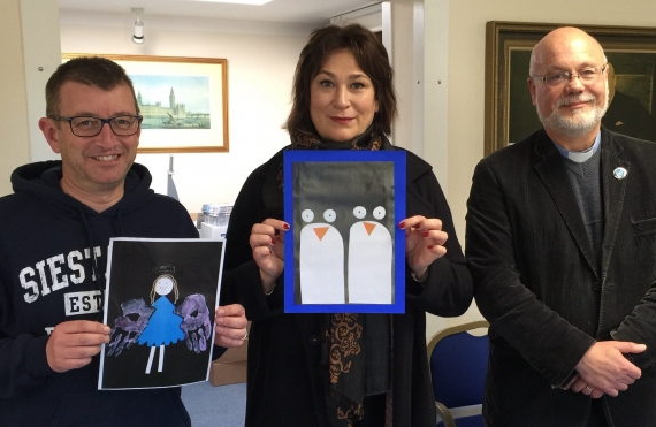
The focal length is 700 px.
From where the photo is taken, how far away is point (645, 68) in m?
3.00

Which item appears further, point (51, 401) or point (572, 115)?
point (572, 115)

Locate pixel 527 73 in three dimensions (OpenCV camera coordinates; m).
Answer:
(0.82, -0.58, 2.85)

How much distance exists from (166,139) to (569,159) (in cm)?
524

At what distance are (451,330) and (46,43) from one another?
1.73m

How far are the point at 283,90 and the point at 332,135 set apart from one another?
546 cm

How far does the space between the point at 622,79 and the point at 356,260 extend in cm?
208

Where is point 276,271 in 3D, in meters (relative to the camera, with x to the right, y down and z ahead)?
(-0.11, 0.12, 1.47)

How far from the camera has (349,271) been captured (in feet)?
4.63

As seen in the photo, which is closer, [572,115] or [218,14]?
[572,115]

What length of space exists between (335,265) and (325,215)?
10cm

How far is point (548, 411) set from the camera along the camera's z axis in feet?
5.45

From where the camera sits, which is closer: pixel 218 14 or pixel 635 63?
pixel 635 63

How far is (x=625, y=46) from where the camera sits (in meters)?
2.96

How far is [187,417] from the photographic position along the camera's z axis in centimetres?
156

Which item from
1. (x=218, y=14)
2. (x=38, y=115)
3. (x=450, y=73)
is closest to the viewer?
(x=38, y=115)

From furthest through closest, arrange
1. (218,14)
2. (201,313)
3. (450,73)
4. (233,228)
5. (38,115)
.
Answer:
(218,14)
(450,73)
(38,115)
(233,228)
(201,313)

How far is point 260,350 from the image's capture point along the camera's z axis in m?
1.62

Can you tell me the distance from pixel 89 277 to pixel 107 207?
15cm

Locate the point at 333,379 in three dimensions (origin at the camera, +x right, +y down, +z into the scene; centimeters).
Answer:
(1, 36, 151)

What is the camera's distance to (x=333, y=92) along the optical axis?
1.54 m

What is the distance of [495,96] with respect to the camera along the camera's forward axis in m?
2.80

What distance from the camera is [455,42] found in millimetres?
2775
